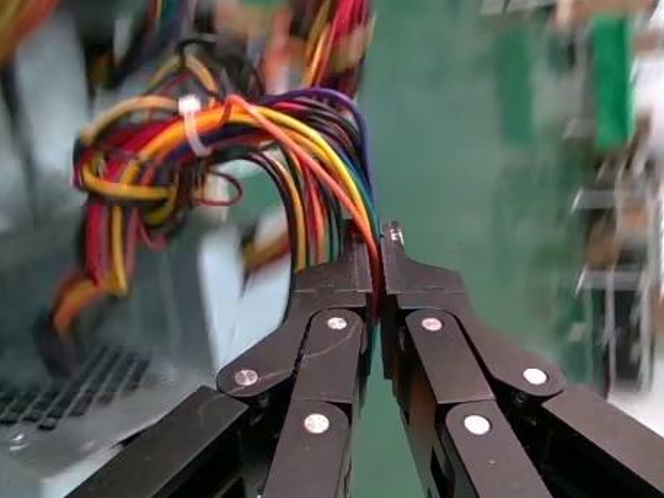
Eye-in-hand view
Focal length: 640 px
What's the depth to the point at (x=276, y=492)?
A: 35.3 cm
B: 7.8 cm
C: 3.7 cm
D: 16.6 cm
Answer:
B
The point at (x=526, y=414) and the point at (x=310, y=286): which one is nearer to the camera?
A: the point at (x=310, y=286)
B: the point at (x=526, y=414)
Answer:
B
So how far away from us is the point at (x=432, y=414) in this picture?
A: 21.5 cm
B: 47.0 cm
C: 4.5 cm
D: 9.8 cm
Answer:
D
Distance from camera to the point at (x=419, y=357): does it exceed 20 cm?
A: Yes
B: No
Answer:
B
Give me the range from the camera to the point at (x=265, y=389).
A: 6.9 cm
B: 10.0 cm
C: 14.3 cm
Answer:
B
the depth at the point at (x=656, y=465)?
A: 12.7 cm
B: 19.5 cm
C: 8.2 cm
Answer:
C
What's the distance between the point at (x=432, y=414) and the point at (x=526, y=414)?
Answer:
1.5 cm.
